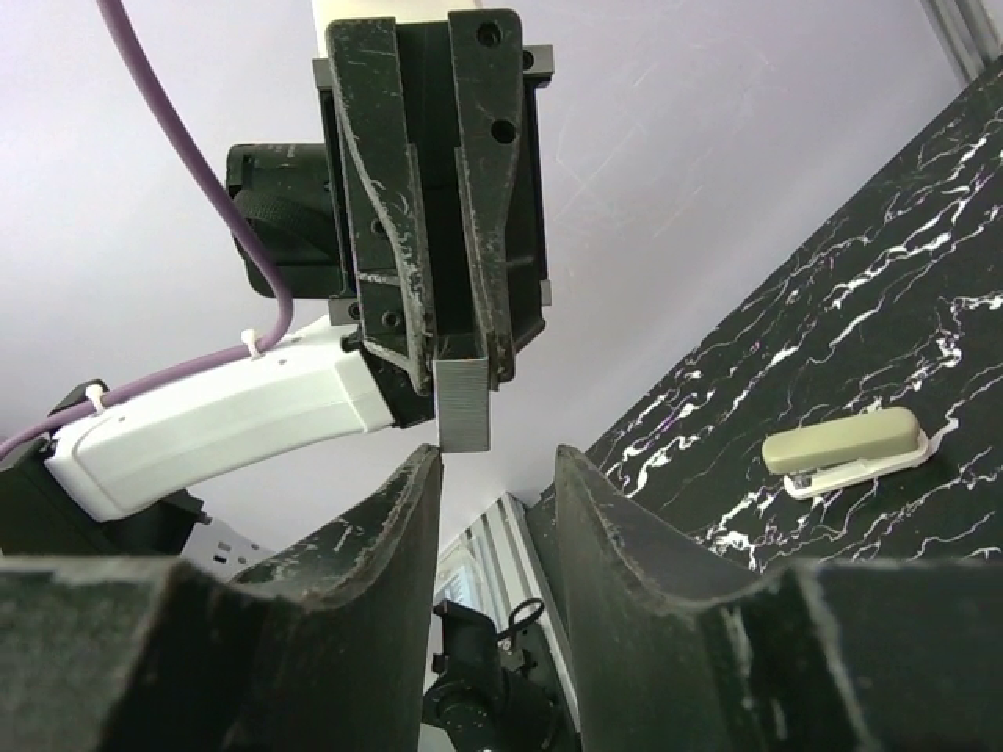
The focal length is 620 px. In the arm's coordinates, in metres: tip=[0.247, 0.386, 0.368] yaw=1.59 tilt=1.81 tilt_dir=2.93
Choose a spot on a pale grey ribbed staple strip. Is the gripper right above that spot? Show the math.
Pale grey ribbed staple strip: at (464, 411)
Spot straight below the gripper: (500, 462)
Offset right in the image ≈ 0.004 m
Offset up in the image ≈ -0.001 m
Image right, in the arm's axes = (cos(yaw), sin(yaw)) = (cos(1.59), sin(1.59)) = (-0.019, 1.000)
Image up, in the arm's axes = (-sin(yaw), cos(yaw)) = (-1.000, -0.019)
Move = offset right × image right + offset up × image up = 0.004 × (-0.019, 1.000) + (-0.001) × (-1.000, -0.019) = (0.001, 0.004) m
New position = tip + move = (0.247, 0.386) + (0.001, 0.004) = (0.248, 0.390) m
Distance to move = √(0.001² + 0.004²) = 0.004 m
Lined up (within 0.02 m)? 0.004 < 0.02, so yes
